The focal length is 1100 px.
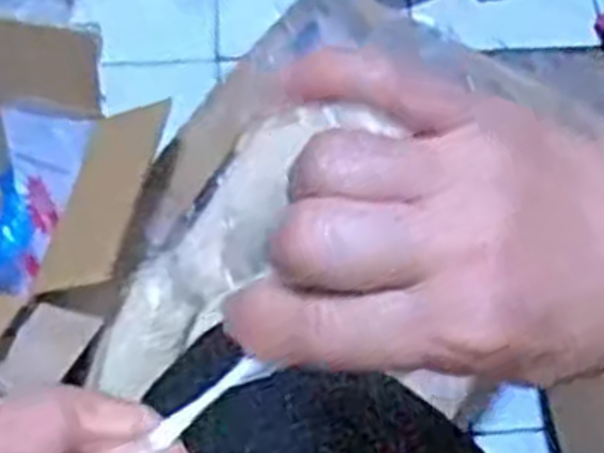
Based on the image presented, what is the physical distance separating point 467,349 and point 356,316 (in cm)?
2.8

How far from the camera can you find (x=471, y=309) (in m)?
0.26

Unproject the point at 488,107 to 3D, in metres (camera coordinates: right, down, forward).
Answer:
(0.048, -0.031, 0.281)

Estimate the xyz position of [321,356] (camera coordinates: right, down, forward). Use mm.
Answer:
(5, 32, 274)

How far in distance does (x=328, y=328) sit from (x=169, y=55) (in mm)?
839

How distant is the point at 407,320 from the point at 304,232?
0.03 m

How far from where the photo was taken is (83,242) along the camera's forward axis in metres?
0.77

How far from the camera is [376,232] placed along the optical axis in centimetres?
26.5

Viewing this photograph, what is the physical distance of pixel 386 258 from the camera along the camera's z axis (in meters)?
0.26

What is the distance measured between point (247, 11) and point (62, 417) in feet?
2.84

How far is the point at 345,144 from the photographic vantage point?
27.2cm

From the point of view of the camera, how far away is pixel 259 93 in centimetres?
83.9

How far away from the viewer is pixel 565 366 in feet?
0.89

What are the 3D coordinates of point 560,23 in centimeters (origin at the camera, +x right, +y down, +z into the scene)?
(27.5, -21.7, 114.5)

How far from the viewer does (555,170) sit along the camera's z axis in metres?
0.28

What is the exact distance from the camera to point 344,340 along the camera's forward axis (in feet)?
0.89

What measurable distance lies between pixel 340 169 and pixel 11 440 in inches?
4.08
